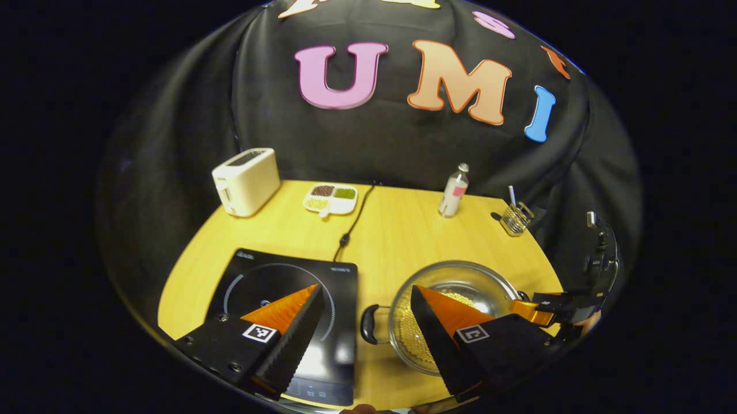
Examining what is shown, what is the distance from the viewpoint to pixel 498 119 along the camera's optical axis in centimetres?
42.1

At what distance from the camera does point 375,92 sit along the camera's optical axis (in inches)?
17.01

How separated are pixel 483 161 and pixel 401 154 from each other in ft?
1.010

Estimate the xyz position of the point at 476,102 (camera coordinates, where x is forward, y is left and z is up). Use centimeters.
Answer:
(39.9, -32.7, 37.8)

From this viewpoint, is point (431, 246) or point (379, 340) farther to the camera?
point (431, 246)

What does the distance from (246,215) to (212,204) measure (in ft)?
0.762

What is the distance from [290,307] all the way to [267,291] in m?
0.198

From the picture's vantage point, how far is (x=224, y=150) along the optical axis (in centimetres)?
50.9

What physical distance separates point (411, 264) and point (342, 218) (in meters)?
0.232

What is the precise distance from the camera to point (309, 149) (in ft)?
1.882

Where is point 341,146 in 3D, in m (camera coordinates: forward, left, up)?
(0.560, 0.090, 0.237)

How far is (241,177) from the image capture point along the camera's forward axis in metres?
0.388

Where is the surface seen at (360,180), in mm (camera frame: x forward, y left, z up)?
(644, 34, 122)

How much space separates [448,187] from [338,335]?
47.8 centimetres

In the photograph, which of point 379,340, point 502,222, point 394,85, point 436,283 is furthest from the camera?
point 502,222

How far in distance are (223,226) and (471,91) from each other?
2.847 ft

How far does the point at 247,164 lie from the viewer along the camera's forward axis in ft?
1.355

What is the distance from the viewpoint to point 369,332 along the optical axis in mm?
212

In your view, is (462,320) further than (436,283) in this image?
No

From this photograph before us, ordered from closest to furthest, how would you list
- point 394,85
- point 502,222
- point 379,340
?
point 379,340 → point 394,85 → point 502,222

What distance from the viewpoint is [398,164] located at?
58.9 centimetres

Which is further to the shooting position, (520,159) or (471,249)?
(520,159)

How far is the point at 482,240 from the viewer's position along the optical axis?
44.2 centimetres
